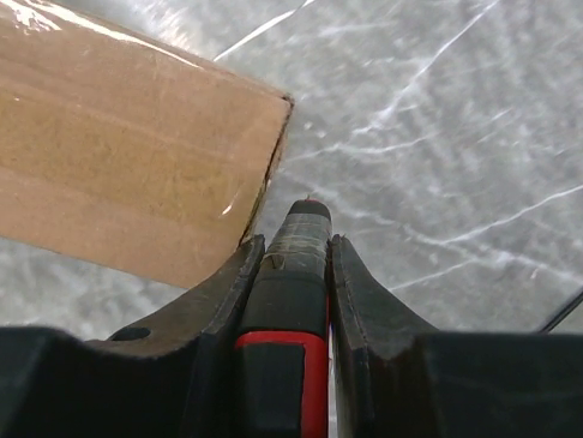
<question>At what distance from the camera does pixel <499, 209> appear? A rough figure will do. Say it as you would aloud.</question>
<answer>thirty-four centimetres</answer>
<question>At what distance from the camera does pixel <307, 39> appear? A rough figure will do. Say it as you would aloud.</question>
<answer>thirty-one centimetres</answer>
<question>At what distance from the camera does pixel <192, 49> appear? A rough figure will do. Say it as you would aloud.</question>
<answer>thirty centimetres</answer>
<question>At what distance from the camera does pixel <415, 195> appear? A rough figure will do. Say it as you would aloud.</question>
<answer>thirty-three centimetres</answer>
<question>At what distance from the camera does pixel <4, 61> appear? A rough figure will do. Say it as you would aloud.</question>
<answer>fifteen centimetres</answer>
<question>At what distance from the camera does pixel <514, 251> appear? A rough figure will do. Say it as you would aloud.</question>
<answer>thirty-five centimetres</answer>
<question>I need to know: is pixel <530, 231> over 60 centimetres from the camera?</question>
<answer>no</answer>
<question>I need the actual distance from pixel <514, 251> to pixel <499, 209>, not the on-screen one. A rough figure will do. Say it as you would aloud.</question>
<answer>three centimetres</answer>
